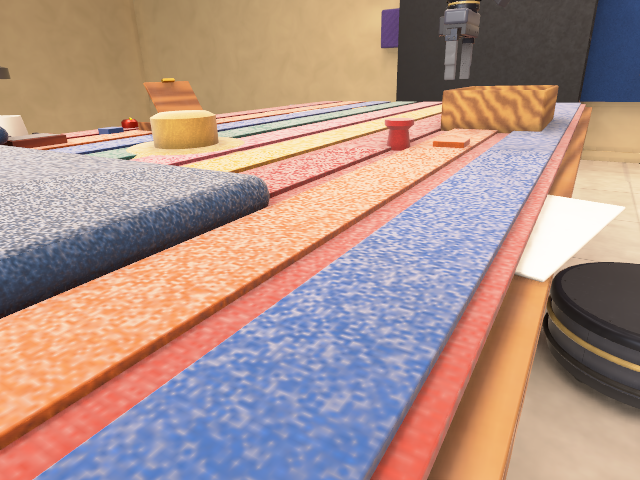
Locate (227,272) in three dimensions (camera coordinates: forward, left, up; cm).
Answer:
(38.1, 8.2, -2.9)

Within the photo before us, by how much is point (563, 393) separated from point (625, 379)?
0.177 m

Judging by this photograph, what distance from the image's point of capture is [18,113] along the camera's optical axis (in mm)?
6140

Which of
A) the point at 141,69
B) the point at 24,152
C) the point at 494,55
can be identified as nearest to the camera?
the point at 24,152

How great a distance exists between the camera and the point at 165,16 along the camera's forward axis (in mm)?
7050

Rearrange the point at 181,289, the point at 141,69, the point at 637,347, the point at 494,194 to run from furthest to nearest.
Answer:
1. the point at 141,69
2. the point at 637,347
3. the point at 494,194
4. the point at 181,289

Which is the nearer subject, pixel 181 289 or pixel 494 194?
pixel 181 289

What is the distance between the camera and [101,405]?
9.46 inches

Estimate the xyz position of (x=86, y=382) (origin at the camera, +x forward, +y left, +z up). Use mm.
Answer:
(248, 135, -83)

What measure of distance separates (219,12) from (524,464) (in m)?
7.023

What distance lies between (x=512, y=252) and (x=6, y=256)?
44.7 cm

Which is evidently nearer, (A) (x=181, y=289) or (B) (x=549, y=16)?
(A) (x=181, y=289)

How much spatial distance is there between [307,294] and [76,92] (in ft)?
25.811

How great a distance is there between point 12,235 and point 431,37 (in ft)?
14.907

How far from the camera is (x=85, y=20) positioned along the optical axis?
6709 millimetres

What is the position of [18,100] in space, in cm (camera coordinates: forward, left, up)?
(611.3, 430.9, 199.4)

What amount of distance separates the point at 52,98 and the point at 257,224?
24.615ft

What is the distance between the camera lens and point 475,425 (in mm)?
238

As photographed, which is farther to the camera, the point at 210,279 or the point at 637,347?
the point at 637,347

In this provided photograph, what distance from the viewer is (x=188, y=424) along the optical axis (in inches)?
8.45

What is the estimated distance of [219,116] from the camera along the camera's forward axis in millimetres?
1901

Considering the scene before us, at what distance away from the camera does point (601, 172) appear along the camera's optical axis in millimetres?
4005

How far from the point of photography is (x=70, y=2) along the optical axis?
21.261ft
